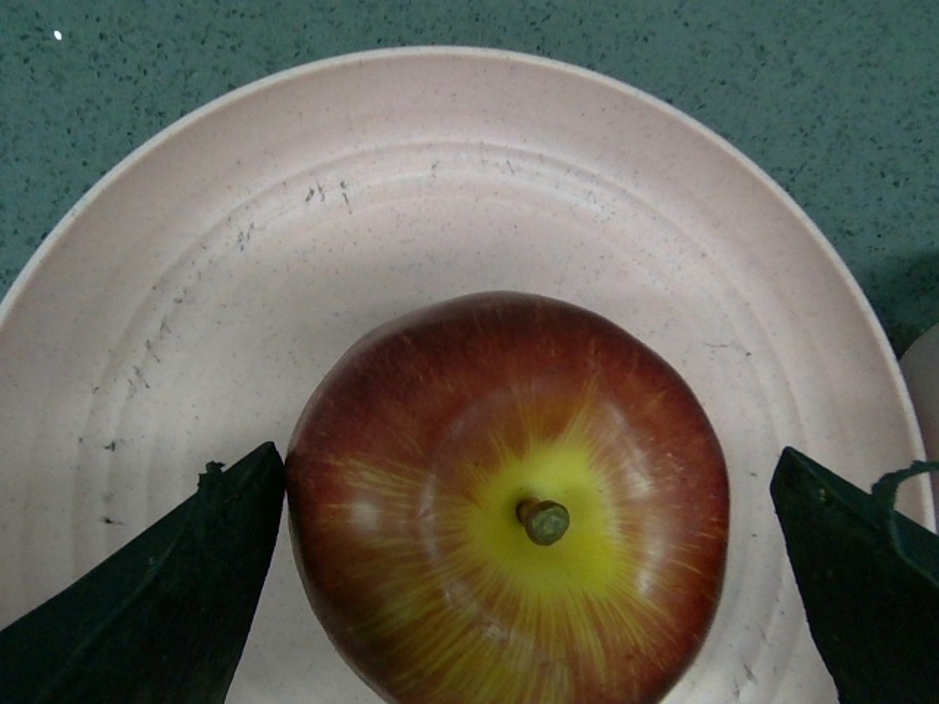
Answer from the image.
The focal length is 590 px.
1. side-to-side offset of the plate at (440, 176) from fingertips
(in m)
left: 0.02
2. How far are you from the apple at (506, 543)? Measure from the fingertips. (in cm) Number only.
2
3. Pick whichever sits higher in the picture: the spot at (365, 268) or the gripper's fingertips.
the spot at (365, 268)
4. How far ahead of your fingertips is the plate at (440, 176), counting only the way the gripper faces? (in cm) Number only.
9
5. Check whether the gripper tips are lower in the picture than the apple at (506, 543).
no
